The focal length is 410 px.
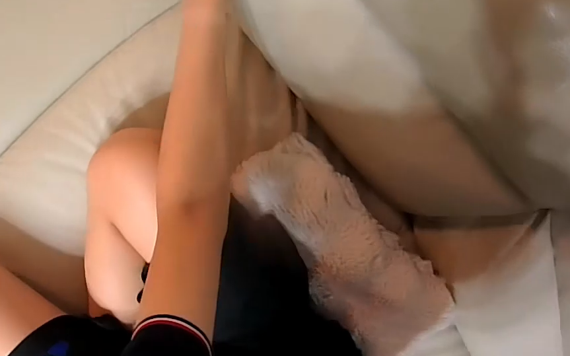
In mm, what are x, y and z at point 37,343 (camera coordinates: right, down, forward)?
(-313, 221, 427)

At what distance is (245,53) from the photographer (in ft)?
1.790

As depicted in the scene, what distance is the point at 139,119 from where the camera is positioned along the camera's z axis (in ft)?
1.692

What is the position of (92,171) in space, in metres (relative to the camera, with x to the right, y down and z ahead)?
(-0.238, -0.008, 0.466)

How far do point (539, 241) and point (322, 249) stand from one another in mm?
303

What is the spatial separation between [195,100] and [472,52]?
263 millimetres

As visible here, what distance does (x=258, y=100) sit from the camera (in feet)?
1.844

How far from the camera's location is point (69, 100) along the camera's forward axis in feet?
1.646

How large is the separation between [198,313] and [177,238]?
0.242 feet

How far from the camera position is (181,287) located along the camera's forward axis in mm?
339

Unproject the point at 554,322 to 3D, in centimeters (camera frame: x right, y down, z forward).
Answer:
(40.9, 20.9, 47.9)

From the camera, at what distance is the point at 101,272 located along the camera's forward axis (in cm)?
48.3

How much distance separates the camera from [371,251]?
52.6 cm

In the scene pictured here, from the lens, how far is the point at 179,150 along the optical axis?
389 millimetres

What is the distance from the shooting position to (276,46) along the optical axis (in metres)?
0.475

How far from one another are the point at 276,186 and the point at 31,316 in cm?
36.7

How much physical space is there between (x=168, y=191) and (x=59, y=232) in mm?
247
